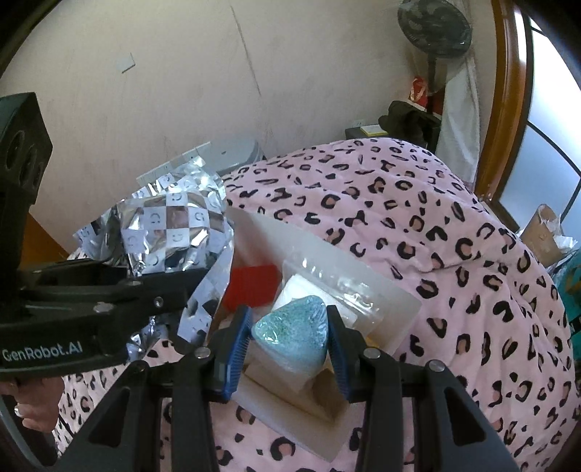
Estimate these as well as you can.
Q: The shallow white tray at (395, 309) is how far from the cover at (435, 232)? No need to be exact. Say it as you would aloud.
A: twenty-six centimetres
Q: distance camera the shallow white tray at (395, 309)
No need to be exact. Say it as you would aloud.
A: twelve centimetres
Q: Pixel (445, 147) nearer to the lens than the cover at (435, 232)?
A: no
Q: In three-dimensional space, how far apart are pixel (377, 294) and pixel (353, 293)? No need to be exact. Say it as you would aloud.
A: two centimetres
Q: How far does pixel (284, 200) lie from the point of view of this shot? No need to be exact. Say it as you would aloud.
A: forty-three centimetres
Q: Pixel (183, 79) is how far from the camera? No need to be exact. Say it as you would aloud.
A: seventy-two centimetres
